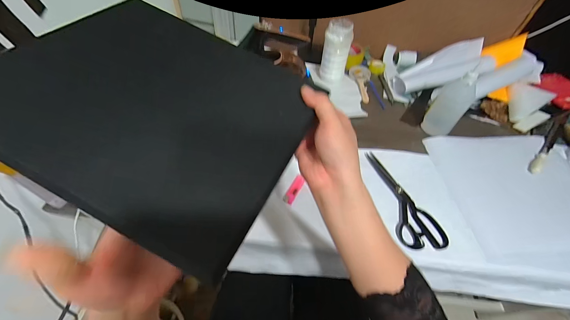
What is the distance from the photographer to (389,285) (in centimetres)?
28.4

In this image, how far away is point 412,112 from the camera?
28.53 inches

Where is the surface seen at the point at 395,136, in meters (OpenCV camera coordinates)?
(0.303, -0.064, 0.678)

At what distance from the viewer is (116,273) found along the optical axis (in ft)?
0.645

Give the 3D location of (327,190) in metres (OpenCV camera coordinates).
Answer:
(0.046, 0.034, 0.269)

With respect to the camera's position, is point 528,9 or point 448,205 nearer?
point 448,205

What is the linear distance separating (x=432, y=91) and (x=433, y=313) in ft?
2.155

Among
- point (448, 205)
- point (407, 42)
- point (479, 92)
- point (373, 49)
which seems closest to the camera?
point (448, 205)

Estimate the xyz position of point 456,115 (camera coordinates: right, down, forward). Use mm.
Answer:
(423, -111, 609)

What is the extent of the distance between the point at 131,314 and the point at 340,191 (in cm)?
22.8

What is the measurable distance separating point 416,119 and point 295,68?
14.80 inches

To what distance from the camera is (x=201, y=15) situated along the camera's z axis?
0.866m

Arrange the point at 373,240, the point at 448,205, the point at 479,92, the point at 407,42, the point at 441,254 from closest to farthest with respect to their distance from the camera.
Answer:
the point at 373,240, the point at 441,254, the point at 448,205, the point at 479,92, the point at 407,42

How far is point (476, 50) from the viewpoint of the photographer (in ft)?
2.585

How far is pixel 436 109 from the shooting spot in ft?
2.093

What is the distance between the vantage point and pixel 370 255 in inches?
10.83

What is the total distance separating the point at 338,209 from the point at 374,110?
53.4cm

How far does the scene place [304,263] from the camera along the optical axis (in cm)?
51.8

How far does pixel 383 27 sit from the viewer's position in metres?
1.124

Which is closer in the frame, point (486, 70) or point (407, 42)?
point (486, 70)

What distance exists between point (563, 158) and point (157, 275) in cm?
94.3

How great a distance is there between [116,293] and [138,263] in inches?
1.00

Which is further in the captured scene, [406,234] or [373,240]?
[406,234]
